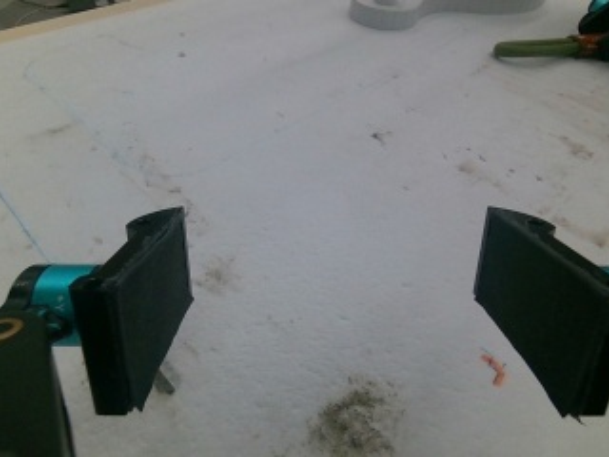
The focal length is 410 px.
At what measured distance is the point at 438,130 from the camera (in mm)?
253

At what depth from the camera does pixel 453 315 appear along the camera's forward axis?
161 millimetres

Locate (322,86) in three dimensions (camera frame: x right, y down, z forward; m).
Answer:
(0.012, -0.097, 0.281)

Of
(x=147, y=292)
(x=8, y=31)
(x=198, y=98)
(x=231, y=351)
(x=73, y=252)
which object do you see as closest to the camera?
(x=147, y=292)

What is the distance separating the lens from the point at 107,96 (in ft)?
0.836

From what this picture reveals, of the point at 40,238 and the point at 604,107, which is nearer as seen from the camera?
the point at 40,238

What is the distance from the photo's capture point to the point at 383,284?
169 millimetres

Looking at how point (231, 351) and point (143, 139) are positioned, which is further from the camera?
point (143, 139)

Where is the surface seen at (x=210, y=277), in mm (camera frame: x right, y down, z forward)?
(-38, 19, 165)

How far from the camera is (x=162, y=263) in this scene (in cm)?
8.4

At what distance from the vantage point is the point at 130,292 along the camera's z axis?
0.228ft

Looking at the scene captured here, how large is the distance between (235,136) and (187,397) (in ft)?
0.485

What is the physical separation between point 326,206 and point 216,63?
162 mm

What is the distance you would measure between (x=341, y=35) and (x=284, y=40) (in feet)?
0.167

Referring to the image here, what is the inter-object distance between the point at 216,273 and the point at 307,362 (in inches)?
2.06

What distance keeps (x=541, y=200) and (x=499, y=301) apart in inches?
5.58

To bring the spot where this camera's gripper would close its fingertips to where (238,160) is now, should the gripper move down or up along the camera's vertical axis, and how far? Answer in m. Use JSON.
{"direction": "up", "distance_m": 0.043}

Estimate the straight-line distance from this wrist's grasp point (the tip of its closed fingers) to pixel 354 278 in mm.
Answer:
59

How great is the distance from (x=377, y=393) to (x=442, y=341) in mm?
33

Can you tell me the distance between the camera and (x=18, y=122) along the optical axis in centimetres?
22.8

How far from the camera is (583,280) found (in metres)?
0.072

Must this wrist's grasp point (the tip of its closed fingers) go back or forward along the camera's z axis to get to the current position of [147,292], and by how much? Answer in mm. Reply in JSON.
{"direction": "back", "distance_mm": 37}

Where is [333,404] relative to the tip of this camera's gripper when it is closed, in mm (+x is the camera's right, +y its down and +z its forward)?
(2, 50, 20)

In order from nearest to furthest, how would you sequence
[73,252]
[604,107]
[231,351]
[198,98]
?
[231,351] → [73,252] → [198,98] → [604,107]

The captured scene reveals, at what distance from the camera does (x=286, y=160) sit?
22.1 cm

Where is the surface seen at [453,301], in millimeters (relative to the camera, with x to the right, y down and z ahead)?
(60, 29, 166)

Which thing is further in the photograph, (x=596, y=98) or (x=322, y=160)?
(x=596, y=98)
